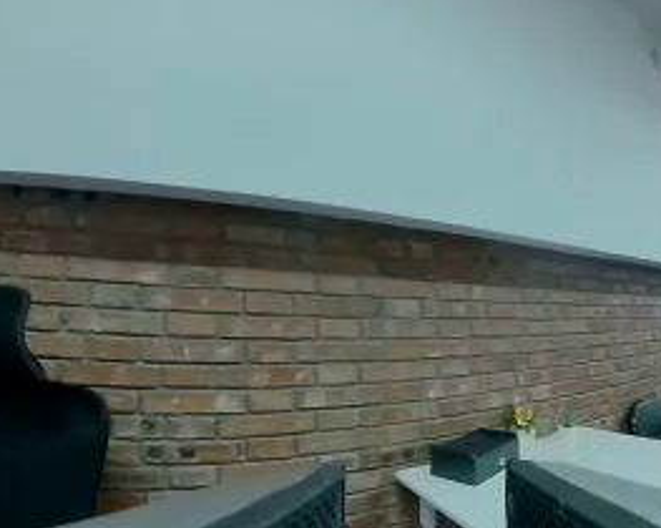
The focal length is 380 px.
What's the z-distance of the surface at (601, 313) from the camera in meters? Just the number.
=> 1.298
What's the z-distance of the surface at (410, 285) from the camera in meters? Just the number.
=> 1.084
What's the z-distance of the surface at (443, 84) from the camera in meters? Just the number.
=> 1.067
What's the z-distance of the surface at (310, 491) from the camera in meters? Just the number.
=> 0.096
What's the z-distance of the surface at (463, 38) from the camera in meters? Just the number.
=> 1.130
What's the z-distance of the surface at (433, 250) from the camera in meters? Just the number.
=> 1.124
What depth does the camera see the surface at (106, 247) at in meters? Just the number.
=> 0.895
